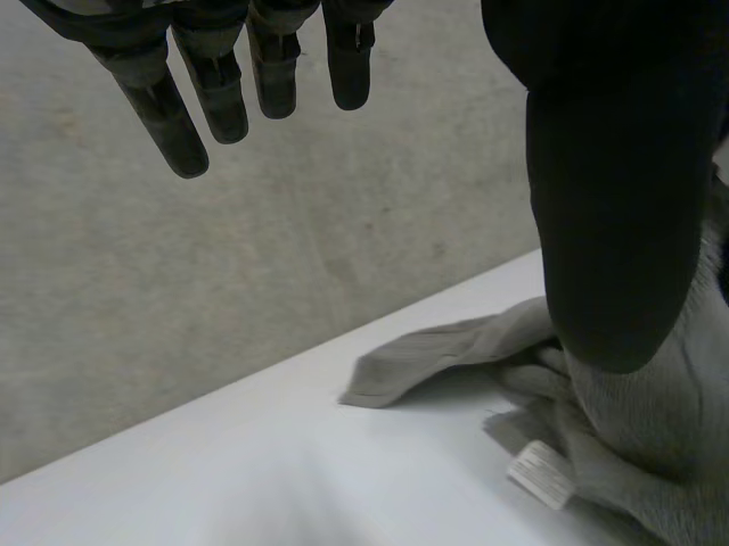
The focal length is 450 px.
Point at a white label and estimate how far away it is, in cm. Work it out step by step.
Position in the image: (540, 473)
Endpoints: (531, 494), (560, 455)
Size in pixels = √((560 - 531)² + (494 - 455)²) = 49 px
Physical size ≈ 3.4 cm
Distance from the camera = focal length × physical size / size in pixels = 450 × 3.4 / 49 = 31.2 cm
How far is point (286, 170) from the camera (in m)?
0.658
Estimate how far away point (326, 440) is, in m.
0.446
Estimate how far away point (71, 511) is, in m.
0.475
